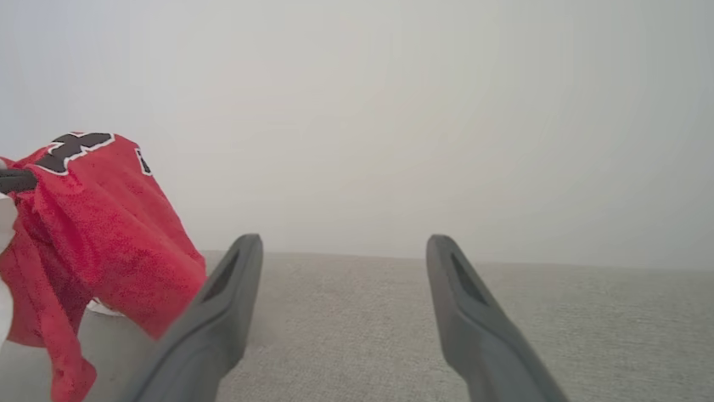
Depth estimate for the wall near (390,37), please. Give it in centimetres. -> 46.9 cm
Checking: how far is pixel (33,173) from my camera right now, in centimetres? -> 24.9 cm
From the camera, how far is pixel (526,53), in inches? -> 17.0 in
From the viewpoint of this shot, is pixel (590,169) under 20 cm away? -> No
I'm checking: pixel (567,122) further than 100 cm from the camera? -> No
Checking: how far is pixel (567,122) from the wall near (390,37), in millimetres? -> 212 mm
